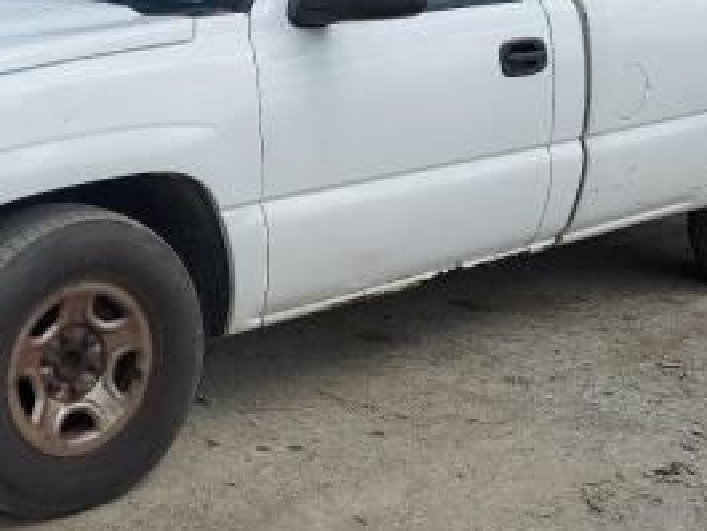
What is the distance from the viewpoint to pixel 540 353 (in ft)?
16.7

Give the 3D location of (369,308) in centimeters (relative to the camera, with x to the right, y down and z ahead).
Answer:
(6, 17, 552)

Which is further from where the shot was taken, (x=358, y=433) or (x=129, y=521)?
(x=358, y=433)

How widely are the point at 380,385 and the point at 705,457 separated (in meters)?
1.04

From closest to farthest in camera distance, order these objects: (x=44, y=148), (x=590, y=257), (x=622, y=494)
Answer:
(x=44, y=148)
(x=622, y=494)
(x=590, y=257)

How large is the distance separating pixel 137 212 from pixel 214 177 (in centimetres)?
27

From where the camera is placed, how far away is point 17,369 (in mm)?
3350

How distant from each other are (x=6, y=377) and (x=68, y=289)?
26 cm

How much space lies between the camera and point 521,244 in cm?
477

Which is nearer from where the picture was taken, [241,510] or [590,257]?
[241,510]

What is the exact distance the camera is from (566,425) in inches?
174

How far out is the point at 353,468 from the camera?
4021 millimetres

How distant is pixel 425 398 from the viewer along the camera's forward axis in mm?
4582

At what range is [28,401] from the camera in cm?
343

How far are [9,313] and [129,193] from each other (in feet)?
2.05

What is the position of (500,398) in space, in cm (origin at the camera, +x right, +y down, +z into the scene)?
(47, 43, 463)

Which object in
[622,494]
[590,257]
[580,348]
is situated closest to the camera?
[622,494]

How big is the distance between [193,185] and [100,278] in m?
0.40

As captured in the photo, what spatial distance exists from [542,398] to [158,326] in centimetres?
156

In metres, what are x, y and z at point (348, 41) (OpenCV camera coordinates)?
(-0.02, -0.64, 3.95)

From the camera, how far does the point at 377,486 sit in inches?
154

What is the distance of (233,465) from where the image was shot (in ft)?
13.1

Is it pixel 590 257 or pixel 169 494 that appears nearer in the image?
pixel 169 494
